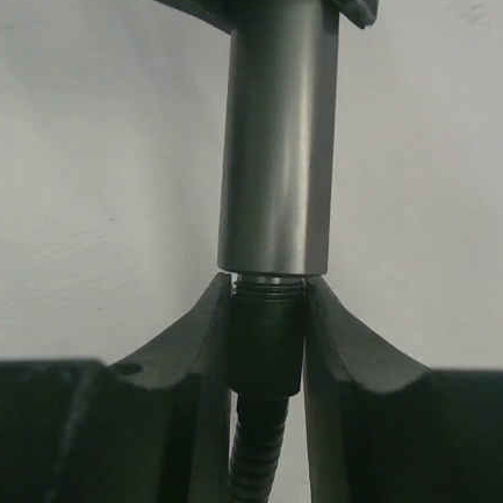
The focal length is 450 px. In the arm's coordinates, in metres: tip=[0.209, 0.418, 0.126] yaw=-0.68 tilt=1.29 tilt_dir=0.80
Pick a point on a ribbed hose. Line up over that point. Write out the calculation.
Ribbed hose: pixel (259, 430)
Spot straight below the gripper: (271, 283)
Error right in the image ≈ -0.005 m
Error up in the image ≈ -0.044 m
Image right, in the arm's axes = (cos(yaw), sin(yaw)) = (cos(-0.68), sin(-0.68)) = (0.778, -0.629)
Image up, in the arm's axes = (-sin(yaw), cos(yaw)) = (0.629, 0.778)
Move = error right * image right + error up * image up = -0.005 * (0.778, -0.629) + (-0.044) * (0.629, 0.778) = (-0.032, -0.031) m
Goal = tip + move = (0.209, 0.418) + (-0.032, -0.031) = (0.177, 0.387) m
Length of the move = sqrt((-0.032)^2 + (-0.031)^2) = 0.045 m
Lined up before moving (within 0.02 m)? 0.045 >= 0.02, so no
